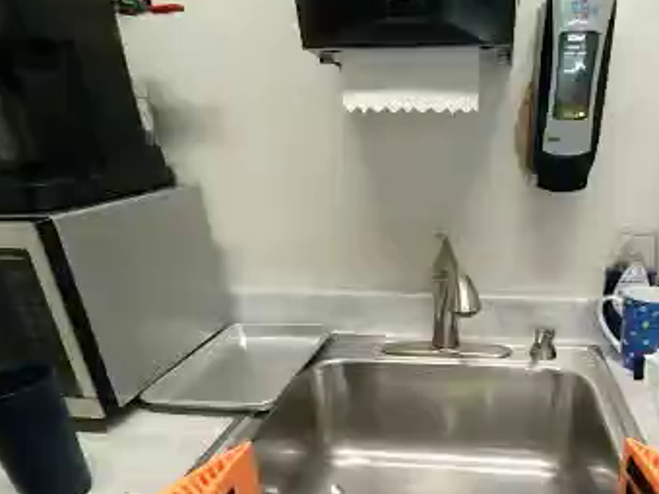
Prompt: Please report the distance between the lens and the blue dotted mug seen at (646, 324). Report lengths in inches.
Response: 27.2 in.

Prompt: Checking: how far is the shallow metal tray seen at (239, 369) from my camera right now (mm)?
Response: 918 mm.

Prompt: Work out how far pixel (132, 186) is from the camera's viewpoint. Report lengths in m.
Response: 0.876 m.

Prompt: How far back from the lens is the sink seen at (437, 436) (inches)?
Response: 33.6 in.

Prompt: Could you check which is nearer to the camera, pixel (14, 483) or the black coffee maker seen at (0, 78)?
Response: Pixel (14, 483).

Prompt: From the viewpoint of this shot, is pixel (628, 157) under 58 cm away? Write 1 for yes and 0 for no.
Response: 0

